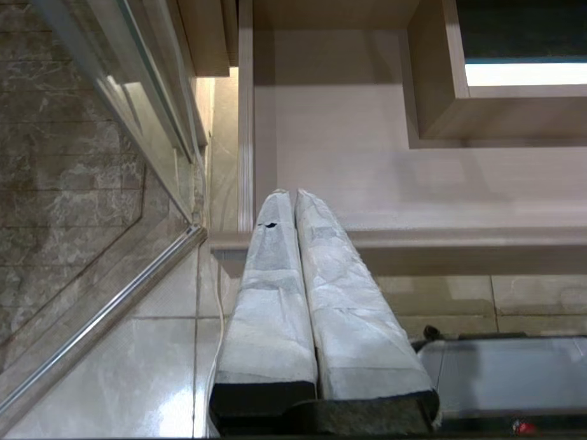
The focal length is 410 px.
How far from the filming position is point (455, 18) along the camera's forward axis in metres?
0.44

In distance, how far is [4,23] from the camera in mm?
707

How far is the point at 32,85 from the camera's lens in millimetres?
681

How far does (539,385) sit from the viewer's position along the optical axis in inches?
17.57

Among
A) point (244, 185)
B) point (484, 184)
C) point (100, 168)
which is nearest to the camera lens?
point (244, 185)

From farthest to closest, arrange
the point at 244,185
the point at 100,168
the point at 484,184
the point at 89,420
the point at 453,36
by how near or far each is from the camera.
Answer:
the point at 100,168, the point at 89,420, the point at 484,184, the point at 453,36, the point at 244,185

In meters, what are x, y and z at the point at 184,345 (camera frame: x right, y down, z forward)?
(-0.164, 0.188, 0.606)

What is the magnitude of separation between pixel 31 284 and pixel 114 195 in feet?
0.60

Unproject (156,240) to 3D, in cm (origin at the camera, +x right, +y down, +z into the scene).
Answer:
(-21.2, 3.1, 61.6)

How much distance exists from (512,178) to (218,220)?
1.349ft

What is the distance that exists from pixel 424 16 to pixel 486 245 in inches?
11.37

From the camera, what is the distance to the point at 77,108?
0.68 metres

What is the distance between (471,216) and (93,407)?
567 mm

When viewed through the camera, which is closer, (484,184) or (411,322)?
(484,184)

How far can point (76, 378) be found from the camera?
0.57m

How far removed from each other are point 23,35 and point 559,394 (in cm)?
95.4

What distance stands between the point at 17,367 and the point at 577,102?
774mm

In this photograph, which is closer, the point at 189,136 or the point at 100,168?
the point at 189,136

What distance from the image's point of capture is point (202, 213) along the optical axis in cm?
65.0

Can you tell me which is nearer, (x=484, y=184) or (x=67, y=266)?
(x=484, y=184)

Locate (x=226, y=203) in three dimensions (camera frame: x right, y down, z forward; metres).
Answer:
(-0.112, -0.028, 0.669)

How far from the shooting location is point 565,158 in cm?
52.1

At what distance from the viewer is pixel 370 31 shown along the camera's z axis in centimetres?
54.0
